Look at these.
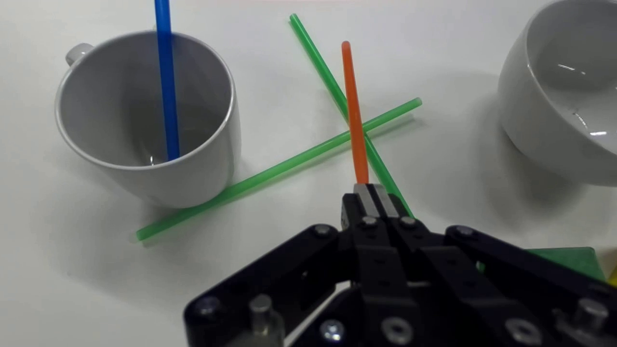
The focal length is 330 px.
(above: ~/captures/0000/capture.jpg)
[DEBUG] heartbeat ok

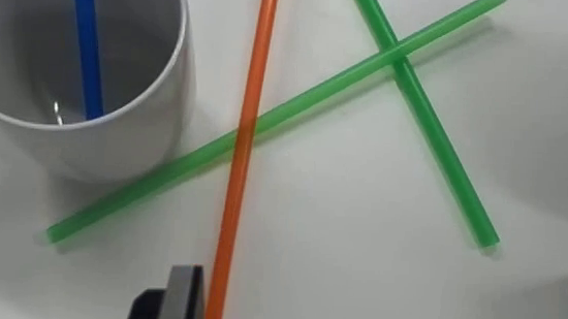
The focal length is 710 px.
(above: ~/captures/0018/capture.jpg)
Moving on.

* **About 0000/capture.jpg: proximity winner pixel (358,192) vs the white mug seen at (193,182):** pixel (358,192)
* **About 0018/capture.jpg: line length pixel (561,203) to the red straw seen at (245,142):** 15.3 cm
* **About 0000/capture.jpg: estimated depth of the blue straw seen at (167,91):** 20.2 cm
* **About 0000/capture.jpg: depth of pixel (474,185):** 27.4 cm
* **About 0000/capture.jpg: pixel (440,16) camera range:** 35.2 cm
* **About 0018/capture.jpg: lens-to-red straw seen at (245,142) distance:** 34.4 cm
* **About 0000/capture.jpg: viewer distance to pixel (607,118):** 29.1 cm
